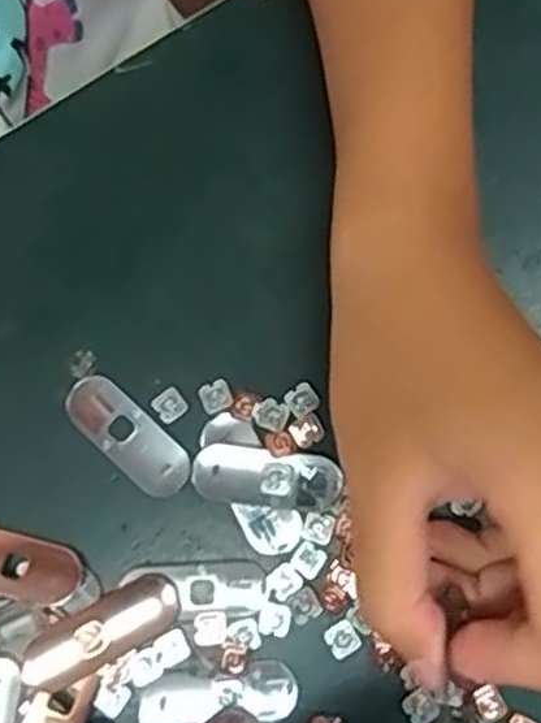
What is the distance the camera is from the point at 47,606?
0.959 feet

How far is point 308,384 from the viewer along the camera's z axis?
0.29 m

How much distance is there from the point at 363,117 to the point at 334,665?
0.17 metres

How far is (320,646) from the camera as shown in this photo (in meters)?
0.29

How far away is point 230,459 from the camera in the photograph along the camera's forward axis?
0.963 ft

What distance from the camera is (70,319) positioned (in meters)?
0.30

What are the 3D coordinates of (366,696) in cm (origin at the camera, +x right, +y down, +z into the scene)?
(3.1, 10.5, 28.2)

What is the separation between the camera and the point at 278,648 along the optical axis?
0.29 meters

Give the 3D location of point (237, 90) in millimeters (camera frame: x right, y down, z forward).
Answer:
(-13, -103, 315)

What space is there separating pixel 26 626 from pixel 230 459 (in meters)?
0.08

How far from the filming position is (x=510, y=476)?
0.636ft

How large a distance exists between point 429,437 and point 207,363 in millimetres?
112

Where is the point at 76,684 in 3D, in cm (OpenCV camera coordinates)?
(-6.1, 10.2, 28.9)

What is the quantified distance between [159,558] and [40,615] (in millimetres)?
41

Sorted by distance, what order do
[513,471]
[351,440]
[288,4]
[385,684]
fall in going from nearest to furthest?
[513,471]
[351,440]
[385,684]
[288,4]

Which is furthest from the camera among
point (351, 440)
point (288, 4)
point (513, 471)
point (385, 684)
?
point (288, 4)

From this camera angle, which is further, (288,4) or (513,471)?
(288,4)

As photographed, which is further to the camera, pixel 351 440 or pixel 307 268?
pixel 307 268

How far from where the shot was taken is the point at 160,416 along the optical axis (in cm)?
29.7

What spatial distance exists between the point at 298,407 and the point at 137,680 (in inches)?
3.95

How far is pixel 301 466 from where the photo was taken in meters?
0.29

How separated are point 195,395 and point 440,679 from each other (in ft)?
0.40
